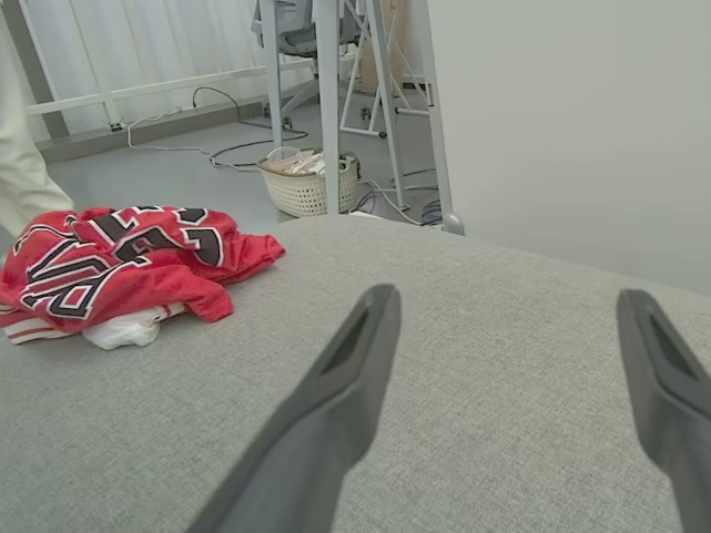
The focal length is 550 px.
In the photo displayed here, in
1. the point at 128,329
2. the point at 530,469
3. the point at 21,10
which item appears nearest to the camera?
the point at 530,469

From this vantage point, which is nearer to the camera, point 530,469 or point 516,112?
point 530,469

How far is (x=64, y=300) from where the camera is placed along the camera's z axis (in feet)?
1.415

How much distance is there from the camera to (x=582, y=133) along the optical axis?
2.038 feet

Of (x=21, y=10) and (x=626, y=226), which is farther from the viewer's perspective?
(x=21, y=10)

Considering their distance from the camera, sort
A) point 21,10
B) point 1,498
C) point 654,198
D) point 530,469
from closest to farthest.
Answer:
point 530,469
point 1,498
point 654,198
point 21,10

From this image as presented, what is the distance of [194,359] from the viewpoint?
0.415m

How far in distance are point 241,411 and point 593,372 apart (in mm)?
211

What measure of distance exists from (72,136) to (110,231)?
106.59 inches

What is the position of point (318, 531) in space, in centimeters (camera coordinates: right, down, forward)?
(-0.4, 3.5, 7.6)

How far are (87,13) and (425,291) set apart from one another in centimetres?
294.5

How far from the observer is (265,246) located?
52.9cm

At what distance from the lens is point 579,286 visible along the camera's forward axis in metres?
0.402

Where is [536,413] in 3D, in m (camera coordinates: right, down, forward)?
(0.096, 0.080, 0.282)

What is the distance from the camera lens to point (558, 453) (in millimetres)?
255

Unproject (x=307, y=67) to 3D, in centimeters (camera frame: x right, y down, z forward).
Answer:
(-25.9, -113.3, 320.7)

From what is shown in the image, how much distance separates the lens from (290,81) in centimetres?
337.1

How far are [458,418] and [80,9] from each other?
306.9cm

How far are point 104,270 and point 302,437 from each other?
398 mm

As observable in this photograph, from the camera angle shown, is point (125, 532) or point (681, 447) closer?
point (681, 447)

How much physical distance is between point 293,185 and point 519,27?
1.078 metres

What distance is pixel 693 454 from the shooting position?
66mm

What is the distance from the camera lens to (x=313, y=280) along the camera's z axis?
1.606ft
